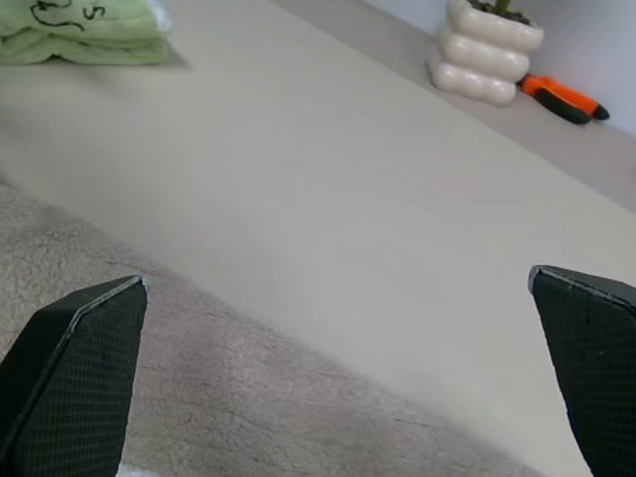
the spot at x=459, y=42 z-depth (cm):
56.1
the spot at x=180, y=329 z-depth (cm):
19.6
the spot at x=76, y=336 z-depth (cm):
7.0
the spot at x=606, y=412 z-depth (cm):
8.0
the spot at x=45, y=250 z-depth (cm):
21.3
the spot at x=276, y=448 z-depth (cm):
16.9
